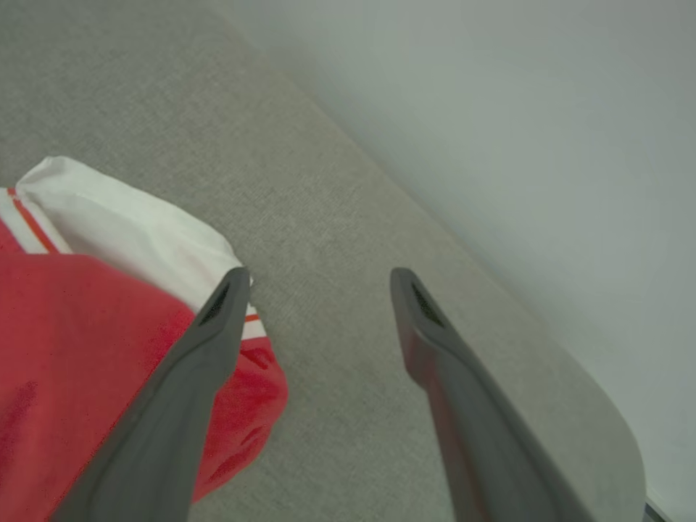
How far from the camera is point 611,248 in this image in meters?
0.38

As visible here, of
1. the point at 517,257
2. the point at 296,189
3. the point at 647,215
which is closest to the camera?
the point at 296,189

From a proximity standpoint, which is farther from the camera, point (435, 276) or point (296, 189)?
point (435, 276)

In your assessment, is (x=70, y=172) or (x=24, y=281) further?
(x=70, y=172)

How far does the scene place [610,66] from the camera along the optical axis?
270 millimetres

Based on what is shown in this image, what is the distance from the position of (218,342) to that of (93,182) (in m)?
0.17

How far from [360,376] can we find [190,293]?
122 mm

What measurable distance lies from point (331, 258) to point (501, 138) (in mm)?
227

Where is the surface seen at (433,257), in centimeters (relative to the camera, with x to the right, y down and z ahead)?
(7.0, -0.3, 29.7)

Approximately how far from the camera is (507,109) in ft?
1.10

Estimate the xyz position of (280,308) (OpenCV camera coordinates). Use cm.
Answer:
(-4.3, 3.0, 22.4)

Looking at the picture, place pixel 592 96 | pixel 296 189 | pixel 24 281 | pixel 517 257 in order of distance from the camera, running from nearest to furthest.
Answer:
pixel 24 281 < pixel 296 189 < pixel 592 96 < pixel 517 257

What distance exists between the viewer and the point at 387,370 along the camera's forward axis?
0.810 feet

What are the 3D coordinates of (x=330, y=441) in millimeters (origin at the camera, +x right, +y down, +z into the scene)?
(-10, 112, 217)

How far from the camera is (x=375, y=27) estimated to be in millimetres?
343

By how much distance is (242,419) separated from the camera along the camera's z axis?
0.17 m

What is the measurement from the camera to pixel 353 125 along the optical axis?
44.8 centimetres

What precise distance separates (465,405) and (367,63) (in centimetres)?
38.8

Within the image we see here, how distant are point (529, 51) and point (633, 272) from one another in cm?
25.2

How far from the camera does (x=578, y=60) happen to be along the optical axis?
27.8 centimetres

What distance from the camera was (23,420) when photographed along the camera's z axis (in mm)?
108

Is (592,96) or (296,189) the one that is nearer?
(296,189)

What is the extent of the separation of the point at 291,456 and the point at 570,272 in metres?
0.38
